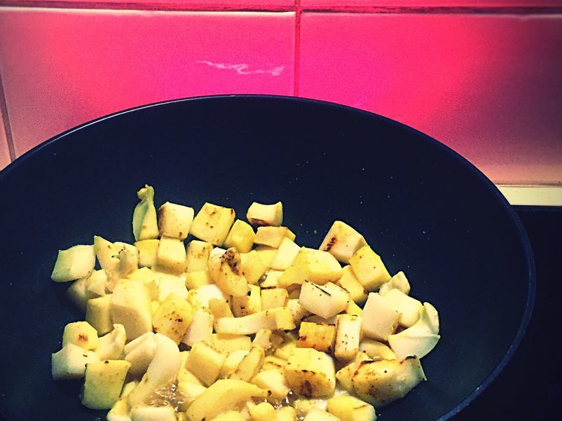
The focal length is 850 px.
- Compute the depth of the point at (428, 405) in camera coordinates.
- Roughly 0.397 m
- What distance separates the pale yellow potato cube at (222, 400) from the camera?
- Roughly 0.383 m
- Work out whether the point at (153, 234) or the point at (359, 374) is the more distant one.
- The point at (153, 234)
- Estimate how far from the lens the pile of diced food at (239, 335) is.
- Roughly 0.427 m
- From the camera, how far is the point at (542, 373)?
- Roughly 0.421 m
